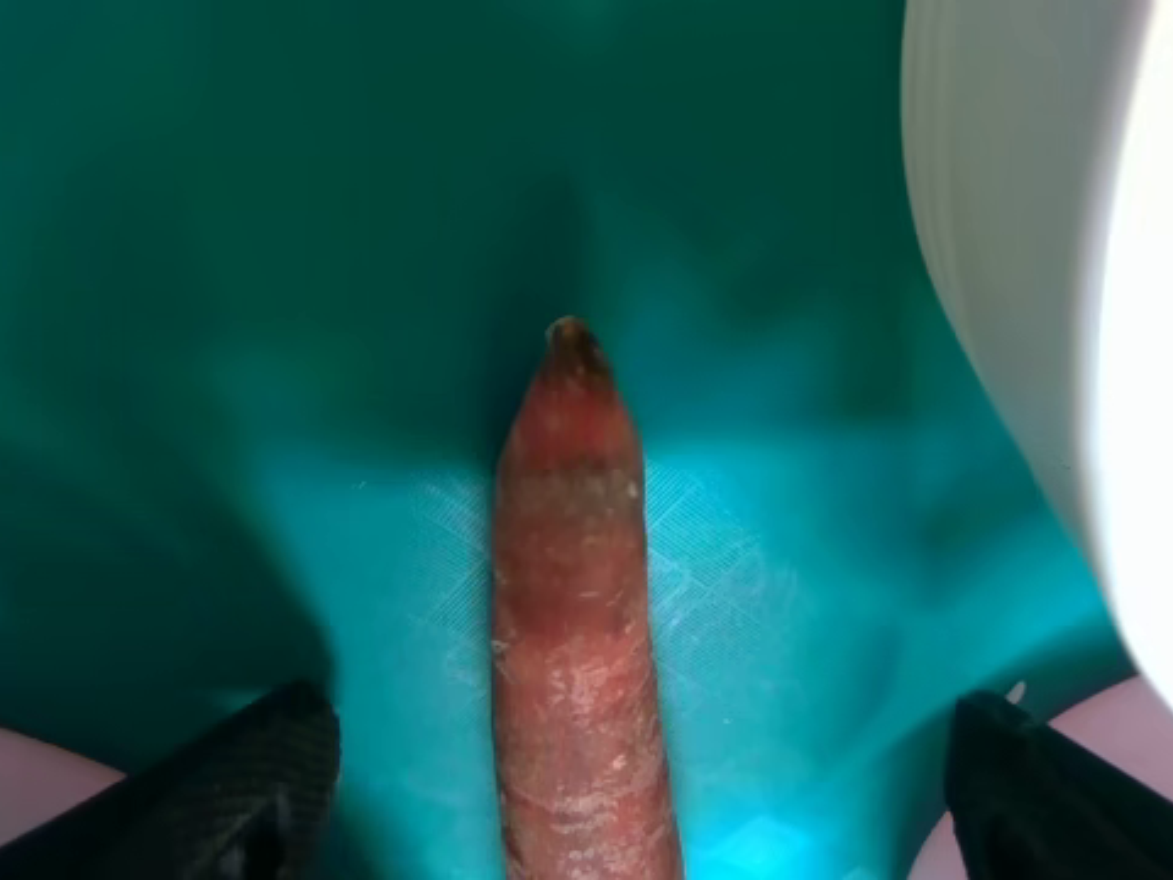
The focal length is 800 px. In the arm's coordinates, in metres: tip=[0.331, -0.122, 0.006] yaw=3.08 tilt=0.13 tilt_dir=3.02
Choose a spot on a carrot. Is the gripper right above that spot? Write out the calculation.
Carrot: pixel (580, 732)
Spot straight below the gripper: (636, 722)
Error right in the picture ≈ -0.007 m
Error up in the picture ≈ 0.007 m
Picture right, in the arm's axes = (cos(yaw), sin(yaw)) = (cos(3.08), sin(3.08)) = (-0.998, 0.062)
Picture up, in the arm's axes = (-sin(yaw), cos(yaw)) = (-0.062, -0.998)
Move = error right * picture right + error up * picture up = -0.007 * (-0.998, 0.062) + 0.007 * (-0.062, -0.998) = (0.007, -0.007) m
Target = tip + move = (0.331, -0.122) + (0.007, -0.007) = (0.338, -0.129) m
Length of the move = sqrt(0.007^2 + (-0.007)^2) = 0.010 m
Lined up (within 0.02 m)? 0.010 < 0.02, so yes
